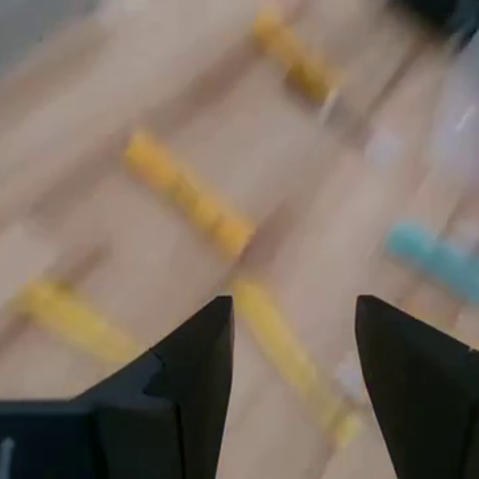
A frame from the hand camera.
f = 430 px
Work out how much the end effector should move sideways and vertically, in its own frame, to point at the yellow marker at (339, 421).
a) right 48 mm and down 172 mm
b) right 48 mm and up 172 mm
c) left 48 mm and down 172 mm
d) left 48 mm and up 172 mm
a) right 48 mm and down 172 mm
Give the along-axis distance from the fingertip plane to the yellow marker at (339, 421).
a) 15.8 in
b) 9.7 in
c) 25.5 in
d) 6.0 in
d) 6.0 in
